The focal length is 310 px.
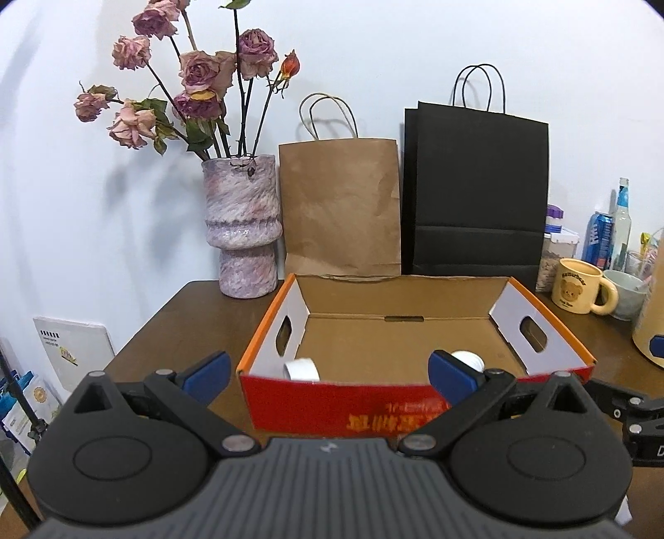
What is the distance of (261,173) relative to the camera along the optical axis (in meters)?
0.461

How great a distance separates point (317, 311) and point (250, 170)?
23.6 centimetres

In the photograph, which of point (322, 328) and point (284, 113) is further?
point (284, 113)

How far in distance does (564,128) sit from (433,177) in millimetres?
407

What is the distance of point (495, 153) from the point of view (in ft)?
1.396

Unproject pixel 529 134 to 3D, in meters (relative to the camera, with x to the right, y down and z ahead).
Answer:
(0.338, -0.242, 0.406)

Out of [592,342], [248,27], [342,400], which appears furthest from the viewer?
[248,27]

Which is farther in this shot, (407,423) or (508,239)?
(508,239)

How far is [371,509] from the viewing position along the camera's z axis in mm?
41

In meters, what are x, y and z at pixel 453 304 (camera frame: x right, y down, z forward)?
(0.183, 0.041, 0.434)

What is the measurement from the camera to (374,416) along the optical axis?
234 mm

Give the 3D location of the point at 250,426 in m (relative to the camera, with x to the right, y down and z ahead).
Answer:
(-0.075, 0.142, 0.261)

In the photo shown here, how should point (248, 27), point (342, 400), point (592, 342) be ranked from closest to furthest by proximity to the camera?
point (342, 400) < point (592, 342) < point (248, 27)

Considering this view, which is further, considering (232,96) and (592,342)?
(232,96)

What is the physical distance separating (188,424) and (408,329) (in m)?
0.390

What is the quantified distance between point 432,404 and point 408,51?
58.4cm

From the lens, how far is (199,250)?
0.620 m

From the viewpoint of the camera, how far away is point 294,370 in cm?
27.5

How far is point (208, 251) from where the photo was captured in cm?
62.0

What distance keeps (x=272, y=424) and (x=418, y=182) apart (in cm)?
39.1

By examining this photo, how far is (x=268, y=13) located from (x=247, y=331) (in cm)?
59.4

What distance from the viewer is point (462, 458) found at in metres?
0.051

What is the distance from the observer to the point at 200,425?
0.211ft
